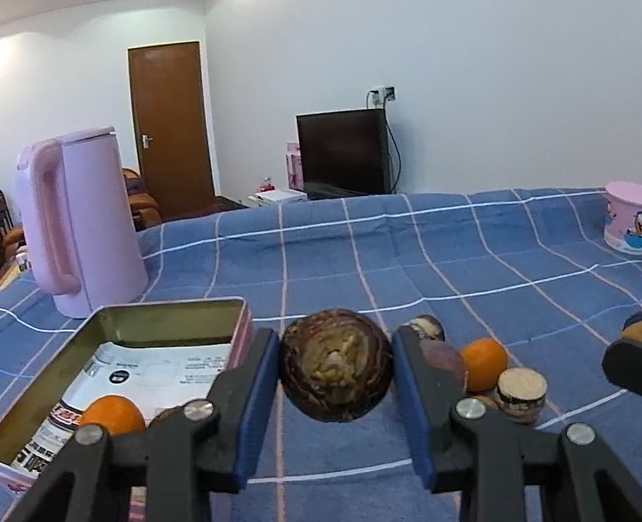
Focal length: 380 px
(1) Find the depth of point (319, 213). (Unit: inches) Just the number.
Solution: 20.1
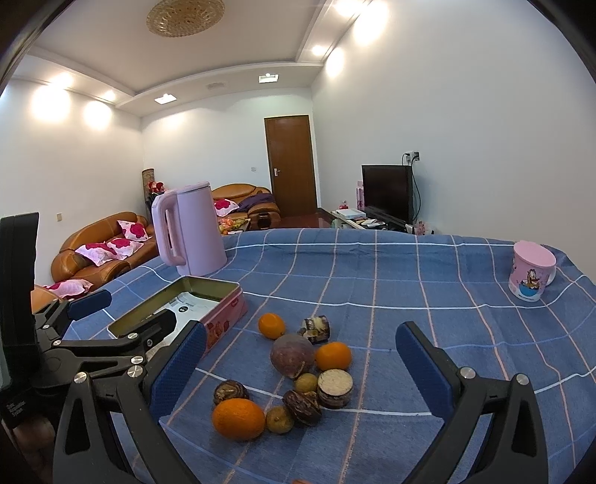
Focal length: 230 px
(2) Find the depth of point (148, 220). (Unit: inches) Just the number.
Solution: 138.6
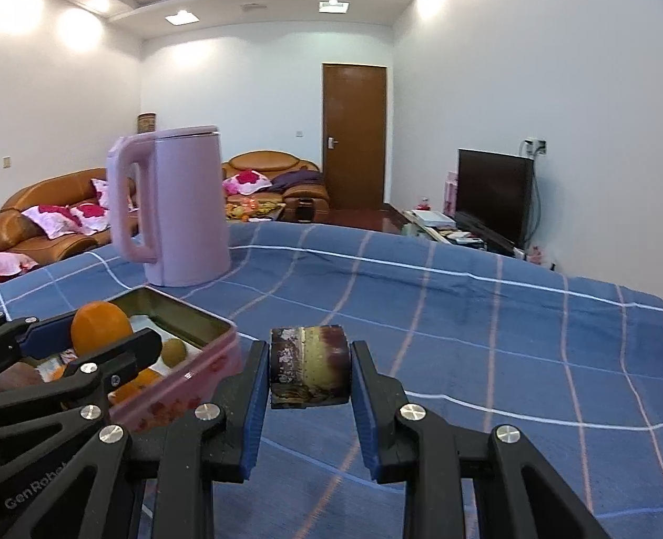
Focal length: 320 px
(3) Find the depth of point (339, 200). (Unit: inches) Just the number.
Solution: 174.0
